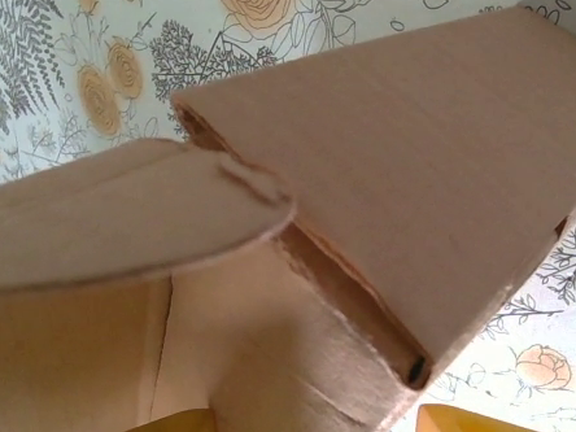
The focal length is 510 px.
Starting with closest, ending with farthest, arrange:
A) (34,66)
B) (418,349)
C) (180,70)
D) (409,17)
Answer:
(418,349), (409,17), (180,70), (34,66)

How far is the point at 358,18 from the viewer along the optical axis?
0.152 m

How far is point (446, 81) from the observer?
0.081 m

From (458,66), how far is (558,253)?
0.255 ft

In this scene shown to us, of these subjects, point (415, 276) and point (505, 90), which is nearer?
point (415, 276)

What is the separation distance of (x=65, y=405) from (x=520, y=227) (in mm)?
78

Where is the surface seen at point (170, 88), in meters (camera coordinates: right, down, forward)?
(-0.053, -0.057, 0.234)

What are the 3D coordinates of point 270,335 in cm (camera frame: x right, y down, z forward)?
(-0.2, 1.5, 6.3)

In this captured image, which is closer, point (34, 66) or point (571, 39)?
point (571, 39)

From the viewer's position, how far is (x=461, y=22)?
0.101 m

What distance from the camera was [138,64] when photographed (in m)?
0.244

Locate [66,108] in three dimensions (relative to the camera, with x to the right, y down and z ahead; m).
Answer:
(-0.135, -0.066, 0.318)

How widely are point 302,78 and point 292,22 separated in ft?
0.367

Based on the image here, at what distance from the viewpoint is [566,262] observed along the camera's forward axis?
136 millimetres

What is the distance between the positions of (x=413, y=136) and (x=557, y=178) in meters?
0.023

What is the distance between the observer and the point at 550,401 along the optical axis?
6.18 inches

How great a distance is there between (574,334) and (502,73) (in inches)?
3.62

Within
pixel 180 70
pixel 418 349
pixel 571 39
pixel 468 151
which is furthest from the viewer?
pixel 180 70

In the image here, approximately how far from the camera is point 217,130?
5.8 cm

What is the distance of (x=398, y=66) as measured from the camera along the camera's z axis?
0.258ft

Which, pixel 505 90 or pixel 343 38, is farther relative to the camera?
pixel 343 38

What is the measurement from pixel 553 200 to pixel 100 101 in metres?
0.265

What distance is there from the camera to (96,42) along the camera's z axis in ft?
0.858
